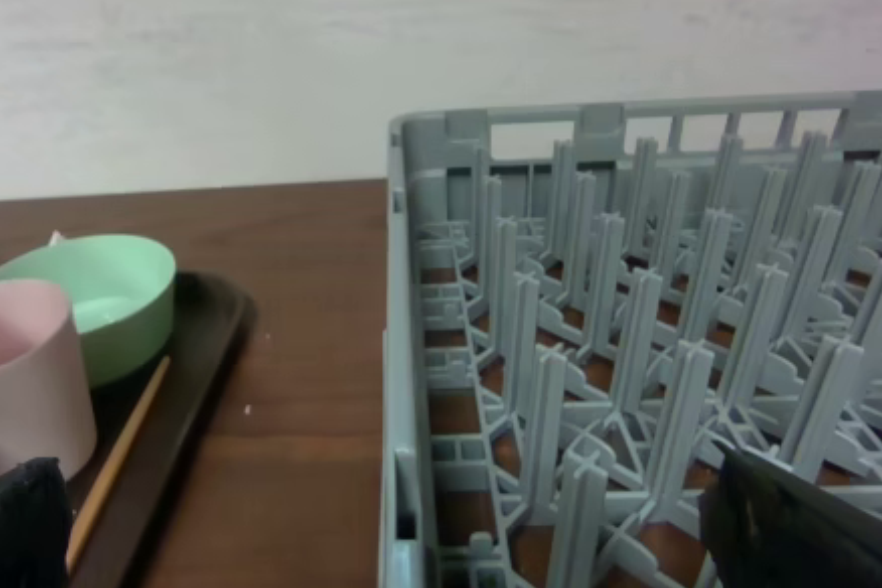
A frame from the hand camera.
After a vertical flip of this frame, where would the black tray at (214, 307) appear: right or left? left
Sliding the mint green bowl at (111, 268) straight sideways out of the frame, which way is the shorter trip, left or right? left
